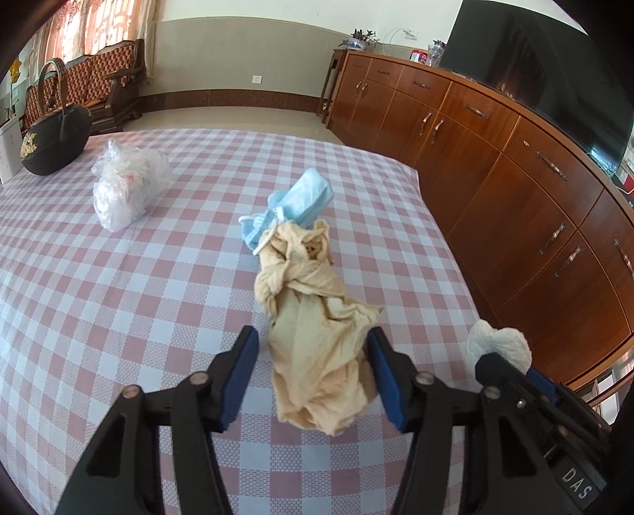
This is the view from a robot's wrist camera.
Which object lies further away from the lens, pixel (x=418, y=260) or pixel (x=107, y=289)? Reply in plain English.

Pixel (x=418, y=260), it's more distant.

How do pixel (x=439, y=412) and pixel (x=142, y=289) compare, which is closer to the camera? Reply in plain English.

Going with pixel (x=439, y=412).

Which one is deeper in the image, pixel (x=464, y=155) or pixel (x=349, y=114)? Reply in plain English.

Pixel (x=349, y=114) is the more distant one.

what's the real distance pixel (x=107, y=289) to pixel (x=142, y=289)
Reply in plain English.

Close to 1.1 inches.

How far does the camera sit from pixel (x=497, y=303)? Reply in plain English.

It's 26.6 inches away.

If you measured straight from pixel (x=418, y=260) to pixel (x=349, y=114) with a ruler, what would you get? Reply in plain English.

I'd say 67.7 inches.

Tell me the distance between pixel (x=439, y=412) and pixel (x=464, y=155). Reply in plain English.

Close to 39.8 inches.

